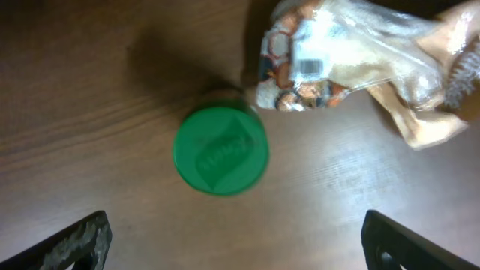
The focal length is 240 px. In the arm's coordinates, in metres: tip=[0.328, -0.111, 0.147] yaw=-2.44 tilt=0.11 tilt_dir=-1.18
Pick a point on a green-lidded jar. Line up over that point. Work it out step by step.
Green-lidded jar: pixel (220, 145)
Going straight down, the gripper lands at: (234, 152)
Error right in the image ≈ -0.010 m
Error up in the image ≈ 0.006 m
Image right, in the arm's axes = (cos(yaw), sin(yaw)) = (cos(-2.44), sin(-2.44)) = (-0.764, -0.645)
Image up, in the arm's axes = (-sin(yaw), cos(yaw)) = (0.645, -0.764)
Move = error right × image right + error up × image up = -0.010 × (-0.764, -0.645) + 0.006 × (0.645, -0.764) = (0.012, 0.002) m
Target = tip + move = (0.328, -0.111) + (0.012, 0.002) = (0.340, -0.109) m
Length of the move = √(0.012² + 0.002²) = 0.012 m
Already lined up (within 0.02 m)? 0.012 < 0.02, so yes
